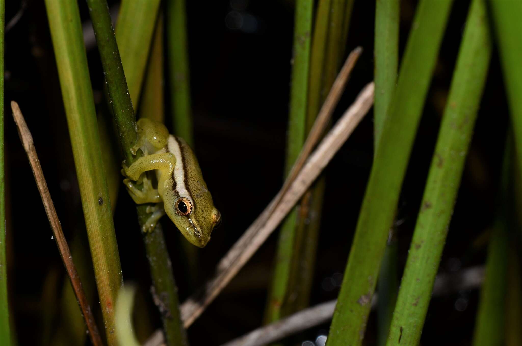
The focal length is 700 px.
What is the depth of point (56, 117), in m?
0.16
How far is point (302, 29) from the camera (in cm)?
11.6
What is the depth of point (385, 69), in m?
0.11
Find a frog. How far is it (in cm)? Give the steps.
Pixel: (170, 183)
Edges: (136, 123), (206, 244)
Size in pixels = sqrt((206 - 136)^2 + (244 - 123)^2) = 140 px
Real size: about 2.5 cm
Depth = focal length * real size / size in pixels = 700 * 2.5 / 140 = 12.5 cm
